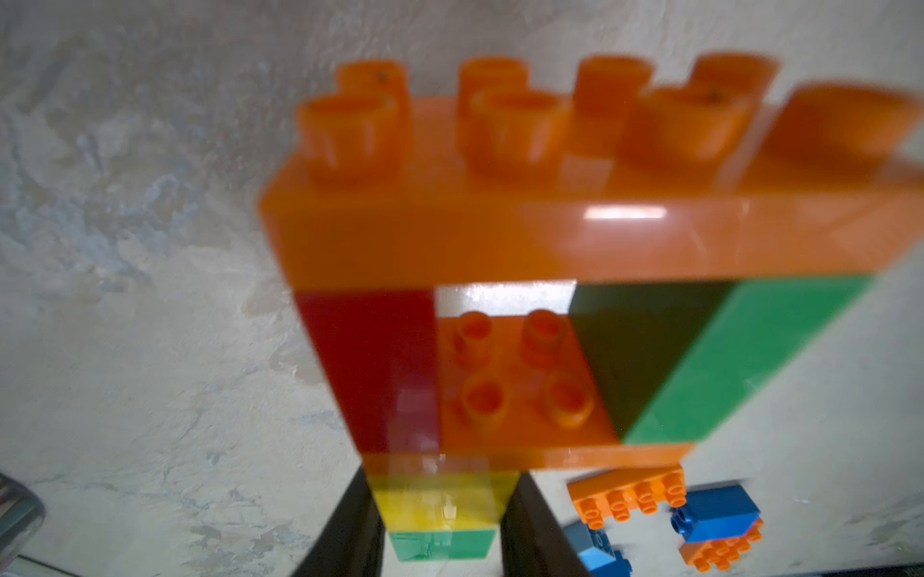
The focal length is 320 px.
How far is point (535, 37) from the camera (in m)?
0.08
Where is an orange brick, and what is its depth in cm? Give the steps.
Location: (617, 491)
Edge pixels: (575, 507), (684, 478)
Apparent size = √((684 - 575)² + (507 - 478)²) = 113 px
Physical size ≈ 6.2 cm
Distance = focal length × physical size / apparent size = 320 × 6.2 / 113 = 17.6 cm
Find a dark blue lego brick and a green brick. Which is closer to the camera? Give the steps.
Dark blue lego brick: pixel (720, 513), depth ≈ 20.3 cm
Green brick: pixel (428, 545), depth ≈ 9.7 cm
Compare the depths: 9.7 < 20.3
Answer: green brick
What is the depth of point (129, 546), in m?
0.20
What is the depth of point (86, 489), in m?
0.17
